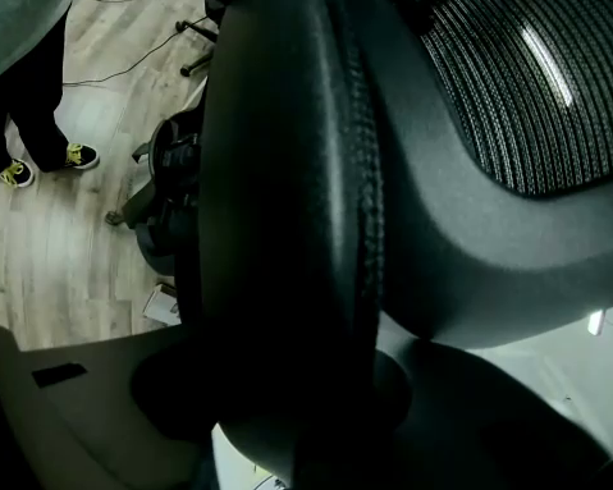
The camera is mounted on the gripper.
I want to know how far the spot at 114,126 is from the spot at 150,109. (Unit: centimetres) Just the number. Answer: 21.5
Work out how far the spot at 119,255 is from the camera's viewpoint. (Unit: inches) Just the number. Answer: 24.8
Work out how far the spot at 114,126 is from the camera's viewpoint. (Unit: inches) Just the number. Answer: 20.2
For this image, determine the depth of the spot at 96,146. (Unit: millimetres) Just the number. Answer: 470
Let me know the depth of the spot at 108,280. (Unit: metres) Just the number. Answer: 0.590
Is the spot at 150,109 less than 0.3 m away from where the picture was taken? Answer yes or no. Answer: no
